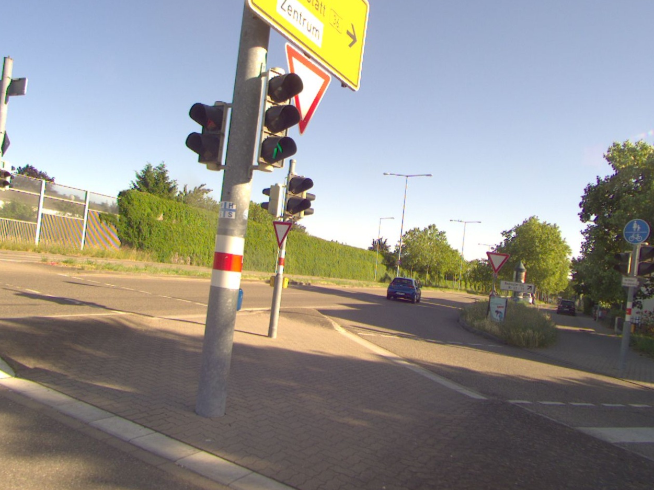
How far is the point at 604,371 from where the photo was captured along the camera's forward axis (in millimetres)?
12365

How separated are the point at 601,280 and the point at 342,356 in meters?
25.0

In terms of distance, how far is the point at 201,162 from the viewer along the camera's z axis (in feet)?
16.3

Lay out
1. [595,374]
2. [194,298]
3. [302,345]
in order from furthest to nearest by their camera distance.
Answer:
[194,298], [595,374], [302,345]

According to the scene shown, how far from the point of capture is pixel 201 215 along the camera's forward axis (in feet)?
174

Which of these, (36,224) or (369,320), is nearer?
(369,320)

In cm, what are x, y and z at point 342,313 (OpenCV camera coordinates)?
(50, 226, 1755)

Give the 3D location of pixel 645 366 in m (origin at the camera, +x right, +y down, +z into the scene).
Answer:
(8.59, 3.17, 13.96)

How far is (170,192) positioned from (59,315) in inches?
2078

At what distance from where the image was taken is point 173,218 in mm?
49402

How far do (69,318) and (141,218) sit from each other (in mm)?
38963

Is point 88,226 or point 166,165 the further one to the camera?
point 166,165

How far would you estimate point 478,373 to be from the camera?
9394 mm

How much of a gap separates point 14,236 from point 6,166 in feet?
75.5

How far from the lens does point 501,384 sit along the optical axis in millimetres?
8687

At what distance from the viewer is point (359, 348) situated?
10.2 meters

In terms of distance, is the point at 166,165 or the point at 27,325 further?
the point at 166,165

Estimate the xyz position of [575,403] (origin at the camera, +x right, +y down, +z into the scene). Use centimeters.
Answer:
(388, 238, 803)

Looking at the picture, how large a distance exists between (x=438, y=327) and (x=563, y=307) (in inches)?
1785

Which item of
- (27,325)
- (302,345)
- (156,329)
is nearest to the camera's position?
(27,325)

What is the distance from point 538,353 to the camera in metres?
14.2

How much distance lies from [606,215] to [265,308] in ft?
68.3

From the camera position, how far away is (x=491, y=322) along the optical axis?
57.8 feet
